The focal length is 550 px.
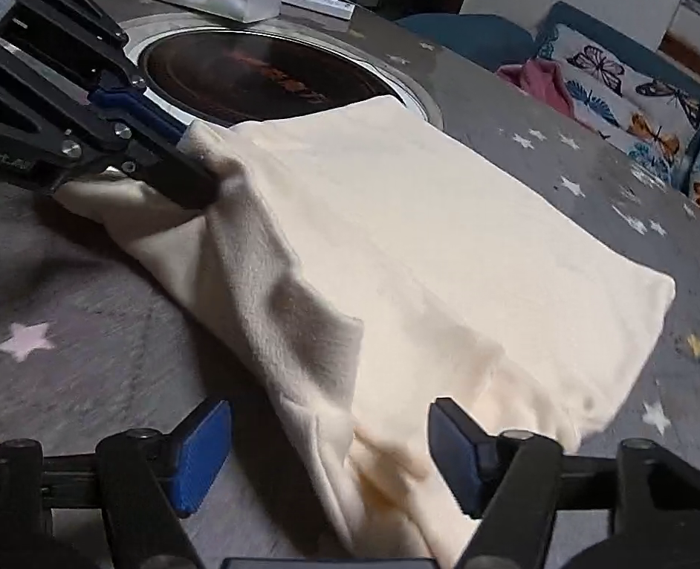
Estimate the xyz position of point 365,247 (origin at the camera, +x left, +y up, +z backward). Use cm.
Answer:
(-0.7, 1.7, -25.7)

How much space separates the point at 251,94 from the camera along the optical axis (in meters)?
0.405

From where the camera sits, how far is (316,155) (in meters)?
0.342

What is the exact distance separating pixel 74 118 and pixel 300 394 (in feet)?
0.363

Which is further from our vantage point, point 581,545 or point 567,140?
point 567,140

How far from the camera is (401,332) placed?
0.733 ft

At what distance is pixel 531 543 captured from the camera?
0.059 metres

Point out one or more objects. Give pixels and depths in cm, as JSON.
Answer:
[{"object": "round black induction hob", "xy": [270, 76], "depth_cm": 44.4}]

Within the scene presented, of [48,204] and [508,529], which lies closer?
[508,529]

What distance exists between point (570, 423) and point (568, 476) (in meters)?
0.149

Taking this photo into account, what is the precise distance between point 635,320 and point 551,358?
9.2 cm

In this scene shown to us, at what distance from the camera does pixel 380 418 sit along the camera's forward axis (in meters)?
0.176

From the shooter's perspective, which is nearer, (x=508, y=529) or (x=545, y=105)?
(x=508, y=529)

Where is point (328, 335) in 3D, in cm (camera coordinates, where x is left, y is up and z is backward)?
(0.6, -1.4, -15.0)

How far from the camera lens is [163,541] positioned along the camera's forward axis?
61 mm

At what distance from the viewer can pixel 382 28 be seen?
65.9 centimetres

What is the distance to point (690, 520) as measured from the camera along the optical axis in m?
0.057

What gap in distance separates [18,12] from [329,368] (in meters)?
0.165
